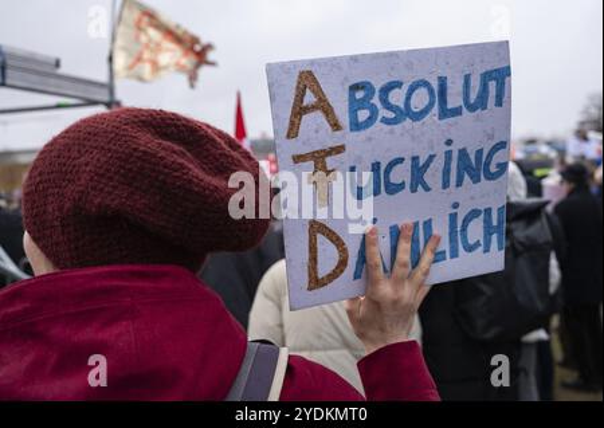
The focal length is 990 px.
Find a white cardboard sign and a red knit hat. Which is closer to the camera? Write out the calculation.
White cardboard sign: pixel (391, 163), depth ~ 137.3 cm
Red knit hat: pixel (138, 192), depth ~ 117.4 cm
Comparison: 117.4 < 137.3
Answer: red knit hat
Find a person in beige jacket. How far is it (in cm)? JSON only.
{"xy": [308, 328], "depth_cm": 211.4}
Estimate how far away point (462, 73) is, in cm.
140.2
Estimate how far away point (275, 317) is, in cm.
217.7
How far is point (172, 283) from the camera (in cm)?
119.7
